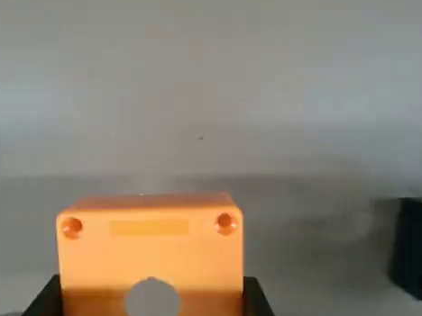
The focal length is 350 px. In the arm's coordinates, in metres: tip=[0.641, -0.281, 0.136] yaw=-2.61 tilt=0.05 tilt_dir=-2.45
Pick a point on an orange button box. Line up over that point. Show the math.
Orange button box: at (151, 250)
Spot straight below the gripper: (160, 215)
Offset right in the image ≈ -0.001 m
Offset up in the image ≈ 0.025 m, after correcting for the viewing angle (in raw pixels, the point is below the landing spot)
Image right, in the arm's axes = (cos(yaw), sin(yaw)) = (cos(-2.61), sin(-2.61)) = (-0.862, -0.507)
Image up, in the arm's axes = (-sin(yaw), cos(yaw)) = (0.507, -0.862)
Move = offset right * image right + offset up * image up = -0.001 * (-0.862, -0.507) + 0.025 * (0.507, -0.862) = (0.014, -0.021) m
New position = tip + move = (0.641, -0.281) + (0.014, -0.021) = (0.655, -0.302) m
Distance to move = sqrt(0.014^2 + (-0.021)^2) = 0.025 m
Already lined up (within 0.02 m)? 0.025 >= 0.02, so no
